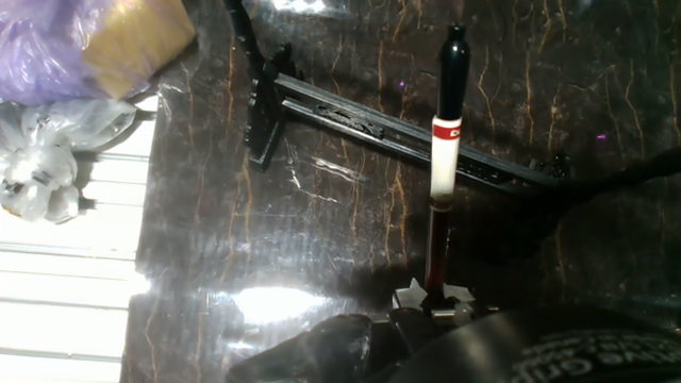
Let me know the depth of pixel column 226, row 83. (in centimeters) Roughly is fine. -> It's roughly 47 cm from the lens.
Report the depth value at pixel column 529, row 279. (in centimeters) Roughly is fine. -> Estimated at 45 cm.
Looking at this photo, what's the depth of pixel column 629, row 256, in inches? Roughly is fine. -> Looks like 18 in.
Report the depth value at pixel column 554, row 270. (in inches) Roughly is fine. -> Its depth is about 18 in.
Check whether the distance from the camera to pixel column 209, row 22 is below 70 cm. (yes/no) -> Yes
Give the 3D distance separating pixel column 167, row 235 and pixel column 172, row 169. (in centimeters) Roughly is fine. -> It's about 6 cm.
